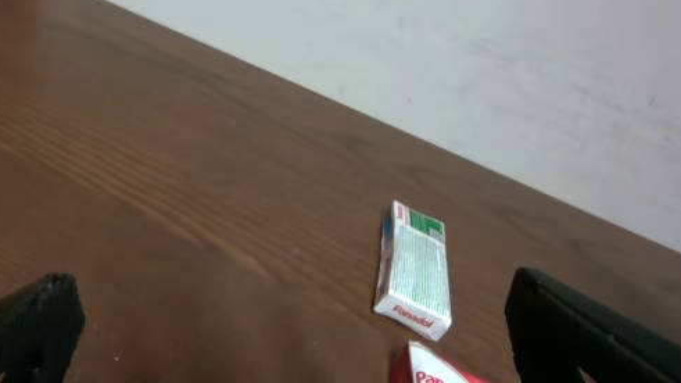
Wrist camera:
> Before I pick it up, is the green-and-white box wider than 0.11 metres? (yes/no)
no
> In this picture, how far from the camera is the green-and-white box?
0.324 metres
